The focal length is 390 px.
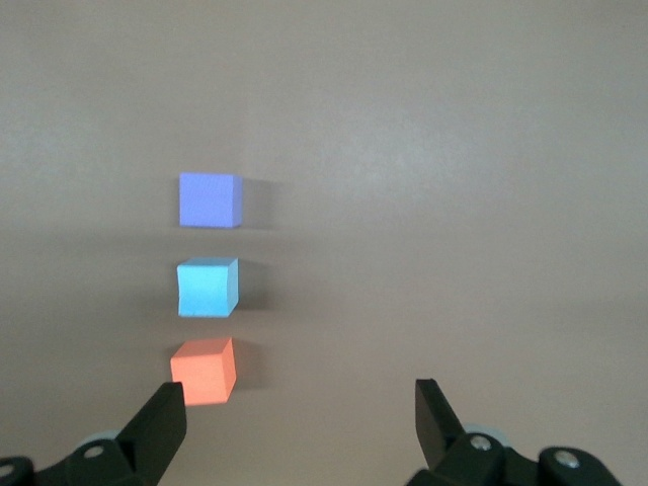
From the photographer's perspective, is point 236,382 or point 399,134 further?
point 236,382

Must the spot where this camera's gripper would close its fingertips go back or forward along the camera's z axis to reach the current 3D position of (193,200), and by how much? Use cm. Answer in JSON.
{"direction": "forward", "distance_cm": 28.0}

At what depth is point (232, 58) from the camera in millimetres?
478

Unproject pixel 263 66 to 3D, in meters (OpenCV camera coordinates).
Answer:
(-0.077, -0.220, 0.481)

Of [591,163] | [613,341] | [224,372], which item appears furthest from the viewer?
[613,341]

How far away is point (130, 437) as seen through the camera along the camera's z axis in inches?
4.47

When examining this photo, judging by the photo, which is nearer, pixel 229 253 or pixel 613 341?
pixel 229 253

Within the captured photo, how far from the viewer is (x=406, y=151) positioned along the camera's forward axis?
1.646ft

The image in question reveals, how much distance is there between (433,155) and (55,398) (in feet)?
1.982

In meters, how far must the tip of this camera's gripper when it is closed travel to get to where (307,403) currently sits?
0.414

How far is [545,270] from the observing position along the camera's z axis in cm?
53.0

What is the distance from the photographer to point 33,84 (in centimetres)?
47.3

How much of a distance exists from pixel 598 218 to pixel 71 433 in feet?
2.558

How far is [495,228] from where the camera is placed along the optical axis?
0.520 m

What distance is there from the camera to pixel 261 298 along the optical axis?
1.713 feet

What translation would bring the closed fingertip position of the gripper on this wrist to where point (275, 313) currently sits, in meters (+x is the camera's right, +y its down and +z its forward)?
(-0.057, 0.032, 0.362)

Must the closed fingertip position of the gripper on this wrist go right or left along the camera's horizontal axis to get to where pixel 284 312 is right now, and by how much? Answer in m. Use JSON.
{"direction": "left", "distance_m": 0.046}

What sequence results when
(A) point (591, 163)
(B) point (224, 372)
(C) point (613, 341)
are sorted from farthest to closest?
(C) point (613, 341) > (A) point (591, 163) > (B) point (224, 372)

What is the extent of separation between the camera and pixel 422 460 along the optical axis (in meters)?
0.564

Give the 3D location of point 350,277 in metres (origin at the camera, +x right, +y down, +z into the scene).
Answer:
(0.032, 0.044, 0.522)

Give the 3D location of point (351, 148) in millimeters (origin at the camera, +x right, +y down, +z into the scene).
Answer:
(32, -123, 499)

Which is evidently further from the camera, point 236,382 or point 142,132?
point 236,382

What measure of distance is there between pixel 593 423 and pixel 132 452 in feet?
2.183

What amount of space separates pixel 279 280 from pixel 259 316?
0.056 m

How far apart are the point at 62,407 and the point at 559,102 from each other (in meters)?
0.778

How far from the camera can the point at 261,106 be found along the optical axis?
0.487m

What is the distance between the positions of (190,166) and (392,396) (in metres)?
0.412
